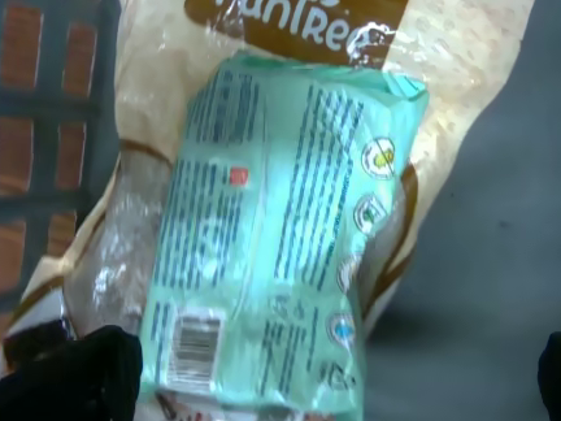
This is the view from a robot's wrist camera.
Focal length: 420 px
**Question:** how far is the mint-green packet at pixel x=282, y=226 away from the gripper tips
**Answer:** 0.047 m.

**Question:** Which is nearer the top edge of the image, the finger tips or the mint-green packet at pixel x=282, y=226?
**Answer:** The mint-green packet at pixel x=282, y=226.

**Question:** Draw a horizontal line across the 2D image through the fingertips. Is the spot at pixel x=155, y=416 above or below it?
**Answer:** Below.

